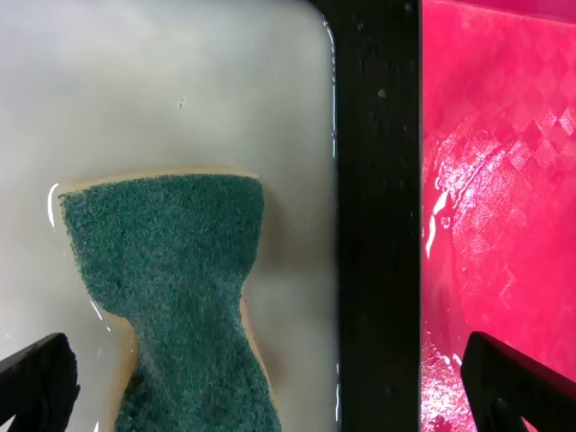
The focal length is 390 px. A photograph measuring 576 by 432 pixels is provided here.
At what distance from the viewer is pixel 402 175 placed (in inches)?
4.81

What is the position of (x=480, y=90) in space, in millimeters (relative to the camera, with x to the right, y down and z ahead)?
(86, -56, 178)

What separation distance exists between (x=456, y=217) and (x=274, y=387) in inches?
4.23

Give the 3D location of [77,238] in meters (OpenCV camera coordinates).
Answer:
(-0.054, 0.006, 0.097)

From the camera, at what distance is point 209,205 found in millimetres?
109

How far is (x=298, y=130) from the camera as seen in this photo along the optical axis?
144mm

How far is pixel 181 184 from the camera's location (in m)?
0.10

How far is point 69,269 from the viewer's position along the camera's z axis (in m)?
0.12

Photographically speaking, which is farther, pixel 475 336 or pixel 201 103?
pixel 201 103

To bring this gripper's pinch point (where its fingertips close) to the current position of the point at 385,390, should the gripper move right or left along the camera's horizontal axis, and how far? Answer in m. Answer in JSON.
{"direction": "right", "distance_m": 0.039}

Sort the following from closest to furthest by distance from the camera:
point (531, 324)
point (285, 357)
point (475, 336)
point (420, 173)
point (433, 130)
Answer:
point (475, 336) < point (420, 173) < point (285, 357) < point (433, 130) < point (531, 324)

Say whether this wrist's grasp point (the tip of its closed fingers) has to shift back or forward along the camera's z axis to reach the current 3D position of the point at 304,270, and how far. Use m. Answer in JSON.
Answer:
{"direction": "forward", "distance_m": 0.053}

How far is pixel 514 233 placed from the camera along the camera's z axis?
19.2 cm

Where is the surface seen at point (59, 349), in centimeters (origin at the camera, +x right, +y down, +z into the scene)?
(-5.3, 3.1, 8.7)

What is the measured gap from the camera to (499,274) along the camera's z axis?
190mm

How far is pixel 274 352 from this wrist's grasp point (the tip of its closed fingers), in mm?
54

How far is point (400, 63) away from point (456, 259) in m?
0.10

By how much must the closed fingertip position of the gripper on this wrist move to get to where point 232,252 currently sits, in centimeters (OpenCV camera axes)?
(-1.1, -2.3, 2.0)

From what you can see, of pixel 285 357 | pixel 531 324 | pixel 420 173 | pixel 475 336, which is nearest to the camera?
pixel 475 336

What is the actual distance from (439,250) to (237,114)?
10.7cm

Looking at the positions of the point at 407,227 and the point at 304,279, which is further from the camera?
the point at 304,279

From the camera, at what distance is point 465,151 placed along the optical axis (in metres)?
0.18

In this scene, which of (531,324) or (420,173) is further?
(531,324)

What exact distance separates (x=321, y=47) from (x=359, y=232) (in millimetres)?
70

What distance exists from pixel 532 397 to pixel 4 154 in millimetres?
144

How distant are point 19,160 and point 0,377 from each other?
0.07 m

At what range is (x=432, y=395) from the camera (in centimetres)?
17.9
